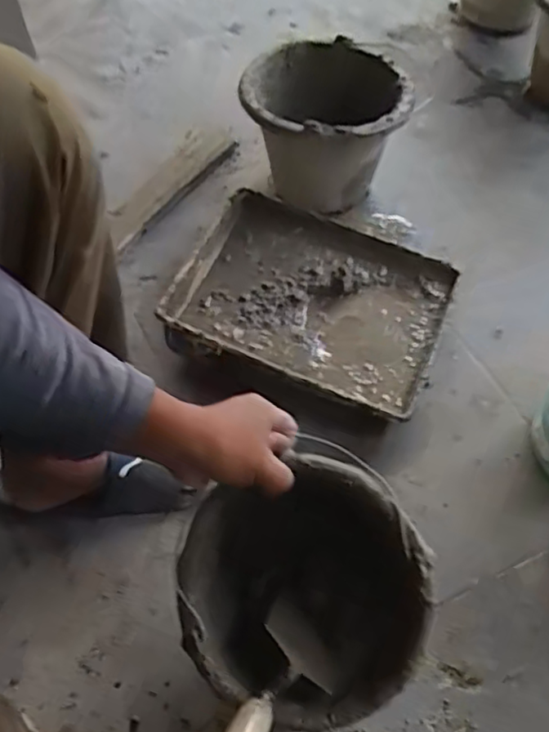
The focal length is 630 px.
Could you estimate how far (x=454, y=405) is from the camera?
2.795ft

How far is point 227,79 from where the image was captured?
134.5 cm

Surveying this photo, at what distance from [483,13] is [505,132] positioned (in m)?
0.322

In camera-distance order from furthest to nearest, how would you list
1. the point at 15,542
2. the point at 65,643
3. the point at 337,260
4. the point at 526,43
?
the point at 526,43, the point at 337,260, the point at 15,542, the point at 65,643

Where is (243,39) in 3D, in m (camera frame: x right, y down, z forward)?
(-0.053, -0.594, 1.391)

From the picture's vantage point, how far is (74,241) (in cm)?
49.1

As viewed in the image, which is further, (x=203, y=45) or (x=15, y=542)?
(x=203, y=45)

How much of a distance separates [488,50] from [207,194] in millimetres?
726

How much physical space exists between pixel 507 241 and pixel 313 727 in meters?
0.925

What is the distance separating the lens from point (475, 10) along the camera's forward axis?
1.446 m

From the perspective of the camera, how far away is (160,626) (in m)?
0.674

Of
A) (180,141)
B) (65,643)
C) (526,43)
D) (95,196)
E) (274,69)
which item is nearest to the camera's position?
(95,196)

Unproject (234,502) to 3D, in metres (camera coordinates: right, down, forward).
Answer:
(-0.043, 0.150, 0.655)

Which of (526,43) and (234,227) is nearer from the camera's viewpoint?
(234,227)

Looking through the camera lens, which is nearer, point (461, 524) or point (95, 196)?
point (95, 196)

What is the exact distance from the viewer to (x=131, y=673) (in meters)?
0.639

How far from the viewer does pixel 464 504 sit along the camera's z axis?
0.745 metres

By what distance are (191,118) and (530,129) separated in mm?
621

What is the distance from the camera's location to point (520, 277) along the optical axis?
1127mm

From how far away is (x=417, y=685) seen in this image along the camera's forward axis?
61.5 cm

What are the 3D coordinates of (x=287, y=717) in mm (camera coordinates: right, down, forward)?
(12, 319, 513)

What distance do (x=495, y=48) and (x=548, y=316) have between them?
0.658 metres

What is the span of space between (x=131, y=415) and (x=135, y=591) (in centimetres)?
34.3
